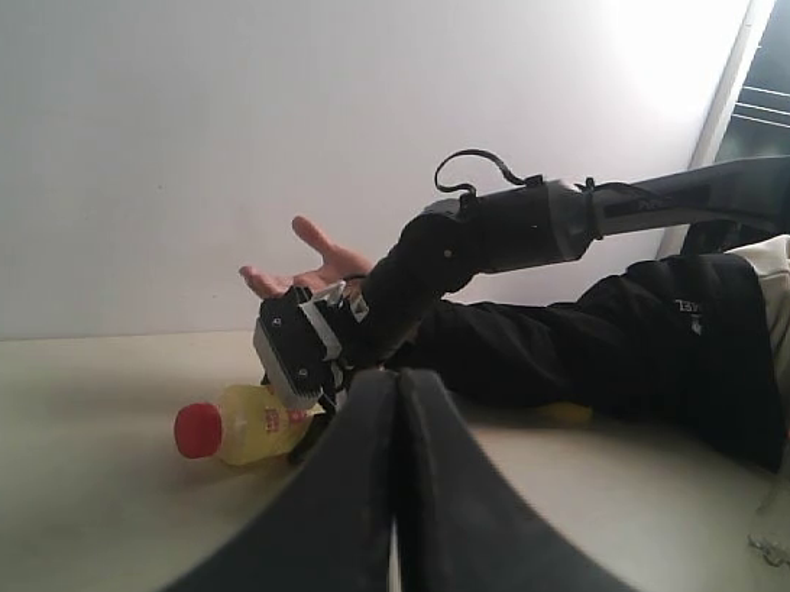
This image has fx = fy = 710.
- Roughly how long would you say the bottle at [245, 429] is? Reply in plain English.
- The longest side of the bottle at [245, 429] is approximately 10.7 centimeters.
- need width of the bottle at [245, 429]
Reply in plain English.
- For the bottle at [245, 429], the width is 6.0 centimeters.
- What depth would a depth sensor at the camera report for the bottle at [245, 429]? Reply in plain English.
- The estimated depth of the bottle at [245, 429] from the camera is 55.4 centimeters.
